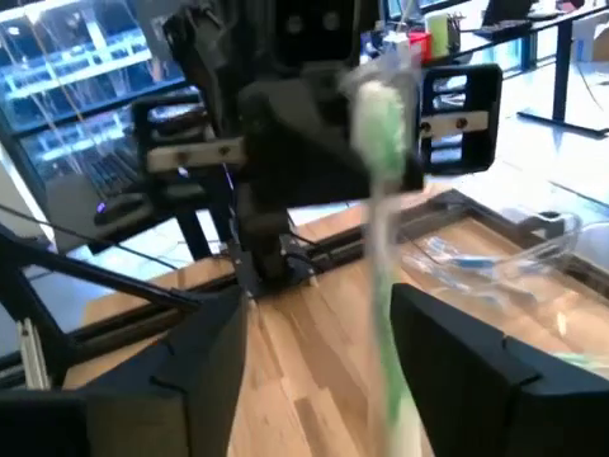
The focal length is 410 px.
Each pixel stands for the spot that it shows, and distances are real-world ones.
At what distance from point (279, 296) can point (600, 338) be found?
16.70 inches

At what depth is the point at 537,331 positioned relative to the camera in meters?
0.501

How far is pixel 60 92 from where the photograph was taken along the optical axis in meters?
3.205

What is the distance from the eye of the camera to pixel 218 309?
87 millimetres

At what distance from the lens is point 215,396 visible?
0.071 metres

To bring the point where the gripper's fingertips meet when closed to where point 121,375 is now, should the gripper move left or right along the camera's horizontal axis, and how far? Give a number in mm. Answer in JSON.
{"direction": "left", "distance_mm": 33}

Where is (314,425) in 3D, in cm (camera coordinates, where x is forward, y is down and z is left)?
(45.6, 21.9, -1.0)

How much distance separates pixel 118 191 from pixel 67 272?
522 millimetres

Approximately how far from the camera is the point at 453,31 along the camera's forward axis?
2240 mm

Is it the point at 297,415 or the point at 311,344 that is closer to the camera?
the point at 297,415

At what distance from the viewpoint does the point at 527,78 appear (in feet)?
13.092

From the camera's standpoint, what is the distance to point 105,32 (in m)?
3.168

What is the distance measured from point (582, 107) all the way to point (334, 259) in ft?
11.083

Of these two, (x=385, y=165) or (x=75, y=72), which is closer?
(x=385, y=165)

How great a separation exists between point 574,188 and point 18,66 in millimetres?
3902

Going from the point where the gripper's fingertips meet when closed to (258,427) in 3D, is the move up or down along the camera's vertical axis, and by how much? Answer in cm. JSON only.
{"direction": "down", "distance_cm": 21.0}

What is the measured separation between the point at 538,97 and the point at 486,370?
416.8 cm

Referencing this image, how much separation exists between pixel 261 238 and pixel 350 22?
45.1 centimetres

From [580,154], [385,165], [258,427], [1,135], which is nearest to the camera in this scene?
[385,165]

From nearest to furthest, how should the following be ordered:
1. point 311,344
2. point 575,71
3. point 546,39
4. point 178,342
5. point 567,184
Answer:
point 178,342 < point 311,344 < point 567,184 < point 575,71 < point 546,39

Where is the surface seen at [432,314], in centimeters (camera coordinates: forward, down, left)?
(8.6, 1.8, -2.6)

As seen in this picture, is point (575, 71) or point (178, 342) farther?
point (575, 71)

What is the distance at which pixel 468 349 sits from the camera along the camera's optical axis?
7.0cm

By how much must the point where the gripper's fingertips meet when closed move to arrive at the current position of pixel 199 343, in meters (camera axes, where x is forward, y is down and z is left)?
(-0.039, 0.002, 0.024)

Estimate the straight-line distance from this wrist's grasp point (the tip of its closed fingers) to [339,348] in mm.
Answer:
461

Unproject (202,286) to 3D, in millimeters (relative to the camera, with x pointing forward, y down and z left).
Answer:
(713, 101, 179)

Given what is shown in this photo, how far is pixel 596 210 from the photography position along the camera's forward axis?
210.7 centimetres
